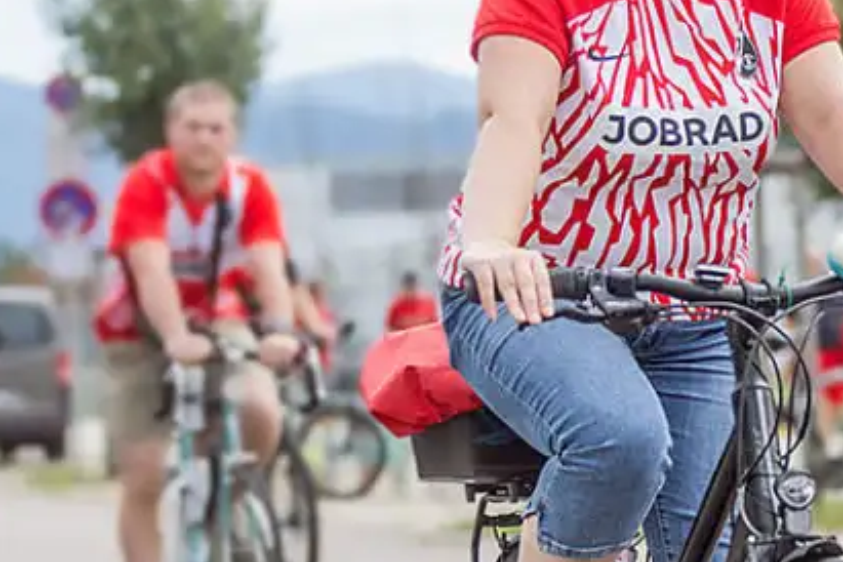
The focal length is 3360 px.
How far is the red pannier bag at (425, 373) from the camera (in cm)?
515.2
